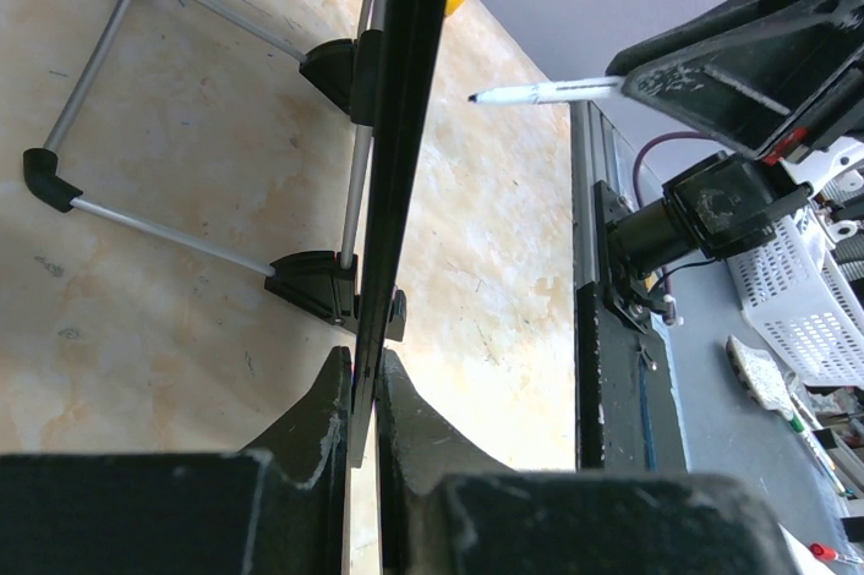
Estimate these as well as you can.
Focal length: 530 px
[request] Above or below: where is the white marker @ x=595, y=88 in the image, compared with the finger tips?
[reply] Above
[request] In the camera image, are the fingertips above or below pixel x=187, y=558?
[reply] Above
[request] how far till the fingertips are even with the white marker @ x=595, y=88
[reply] 15.4 centimeters
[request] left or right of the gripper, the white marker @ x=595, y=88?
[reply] Right
